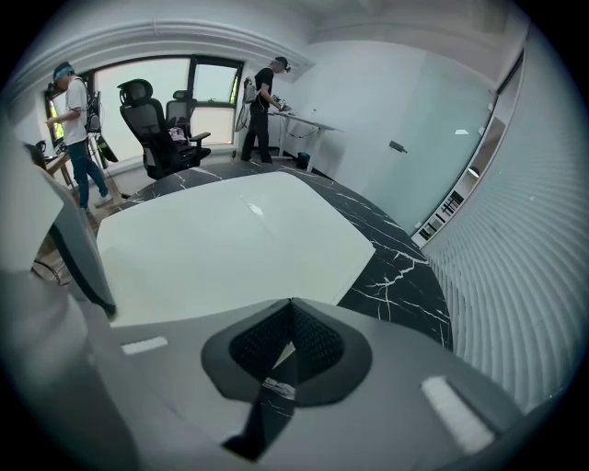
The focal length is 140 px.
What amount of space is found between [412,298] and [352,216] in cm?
23.8

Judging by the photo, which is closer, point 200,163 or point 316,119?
point 200,163

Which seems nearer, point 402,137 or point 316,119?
point 402,137

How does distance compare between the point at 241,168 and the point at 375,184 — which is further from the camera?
the point at 375,184

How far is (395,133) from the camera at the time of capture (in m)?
1.26

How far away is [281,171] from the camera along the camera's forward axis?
45.3cm

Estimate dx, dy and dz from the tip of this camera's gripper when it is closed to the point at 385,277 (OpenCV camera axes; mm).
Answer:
(183, 33, 127)

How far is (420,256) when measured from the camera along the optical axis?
12.16 inches

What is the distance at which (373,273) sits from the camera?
0.23 meters

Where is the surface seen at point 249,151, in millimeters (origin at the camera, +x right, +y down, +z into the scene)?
(-715, -1336, 2059)

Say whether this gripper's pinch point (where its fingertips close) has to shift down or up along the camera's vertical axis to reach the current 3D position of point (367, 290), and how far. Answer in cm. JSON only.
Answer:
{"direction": "down", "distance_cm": 4.3}

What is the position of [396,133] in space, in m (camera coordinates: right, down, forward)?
(1.234, -1.185, 1.246)

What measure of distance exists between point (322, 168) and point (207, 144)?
2.36 m

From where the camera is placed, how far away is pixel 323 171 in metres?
2.33

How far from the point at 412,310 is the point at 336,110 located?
2.61 meters

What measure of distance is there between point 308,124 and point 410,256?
2783 mm

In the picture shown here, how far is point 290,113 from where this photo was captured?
1.65 meters

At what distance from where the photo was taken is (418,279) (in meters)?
0.24

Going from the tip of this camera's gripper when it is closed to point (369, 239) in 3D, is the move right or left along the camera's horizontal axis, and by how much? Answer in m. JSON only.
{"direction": "right", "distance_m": 0.185}

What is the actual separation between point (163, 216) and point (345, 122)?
2.44m

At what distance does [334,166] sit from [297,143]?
0.99 m

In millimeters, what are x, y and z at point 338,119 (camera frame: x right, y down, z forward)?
(697, -1766, 1771)

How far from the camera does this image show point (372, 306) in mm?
186

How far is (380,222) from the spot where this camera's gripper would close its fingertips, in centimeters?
38.9

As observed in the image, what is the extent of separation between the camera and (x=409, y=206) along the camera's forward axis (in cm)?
144.3

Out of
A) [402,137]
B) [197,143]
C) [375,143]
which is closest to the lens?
[197,143]

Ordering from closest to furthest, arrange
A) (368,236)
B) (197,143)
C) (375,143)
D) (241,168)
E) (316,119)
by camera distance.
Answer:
(368,236) → (241,168) → (197,143) → (375,143) → (316,119)
